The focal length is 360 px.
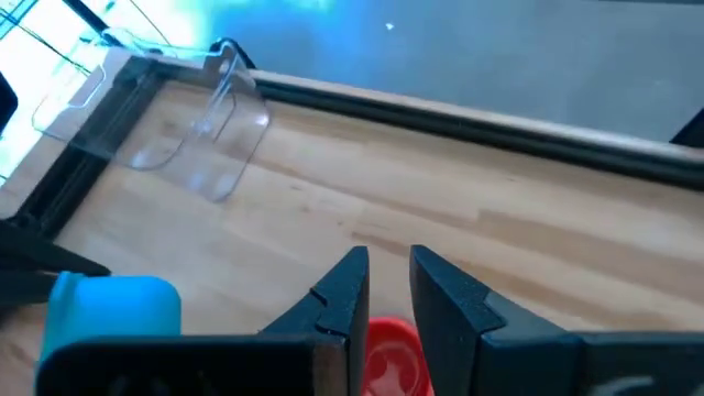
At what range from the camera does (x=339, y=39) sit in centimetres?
177.1

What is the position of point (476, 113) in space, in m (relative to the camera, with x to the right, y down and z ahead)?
(0.128, -0.093, 0.390)

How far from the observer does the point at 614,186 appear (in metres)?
0.33

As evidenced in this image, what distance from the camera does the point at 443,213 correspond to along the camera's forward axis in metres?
0.36

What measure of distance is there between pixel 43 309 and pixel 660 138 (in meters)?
1.62

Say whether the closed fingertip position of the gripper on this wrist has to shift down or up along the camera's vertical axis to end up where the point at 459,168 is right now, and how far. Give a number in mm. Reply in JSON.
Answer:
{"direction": "up", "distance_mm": 50}

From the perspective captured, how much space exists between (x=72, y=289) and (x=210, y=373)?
0.14 m

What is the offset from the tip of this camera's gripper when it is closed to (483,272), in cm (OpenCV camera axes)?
(10.5, 5.0, 22.3)

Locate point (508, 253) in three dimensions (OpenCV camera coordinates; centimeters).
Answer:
(13.9, 5.1, 33.3)

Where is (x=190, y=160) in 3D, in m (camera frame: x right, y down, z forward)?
(-0.230, -0.053, 0.487)

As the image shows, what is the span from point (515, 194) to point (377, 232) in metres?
0.14

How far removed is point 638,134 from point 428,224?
4.034ft

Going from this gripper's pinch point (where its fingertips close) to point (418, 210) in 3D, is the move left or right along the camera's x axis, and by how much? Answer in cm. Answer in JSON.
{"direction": "right", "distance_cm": 5.1}

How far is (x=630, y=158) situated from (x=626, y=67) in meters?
1.31

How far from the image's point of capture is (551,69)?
1388 mm

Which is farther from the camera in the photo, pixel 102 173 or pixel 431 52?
pixel 431 52

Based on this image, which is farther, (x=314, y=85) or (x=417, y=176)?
(x=314, y=85)

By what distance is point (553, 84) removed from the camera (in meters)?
1.36

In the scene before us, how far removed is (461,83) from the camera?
4.836 feet

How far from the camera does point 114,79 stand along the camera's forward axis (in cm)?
57.6

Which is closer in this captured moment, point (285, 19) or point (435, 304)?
point (435, 304)

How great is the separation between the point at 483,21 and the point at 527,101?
1.576 ft

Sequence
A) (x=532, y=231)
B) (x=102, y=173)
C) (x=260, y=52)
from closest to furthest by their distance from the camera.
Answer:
1. (x=532, y=231)
2. (x=102, y=173)
3. (x=260, y=52)

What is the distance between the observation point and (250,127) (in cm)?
48.2

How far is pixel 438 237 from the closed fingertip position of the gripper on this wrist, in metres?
0.26

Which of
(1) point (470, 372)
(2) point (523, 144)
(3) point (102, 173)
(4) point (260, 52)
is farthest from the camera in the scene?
(4) point (260, 52)

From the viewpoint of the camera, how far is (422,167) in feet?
1.29
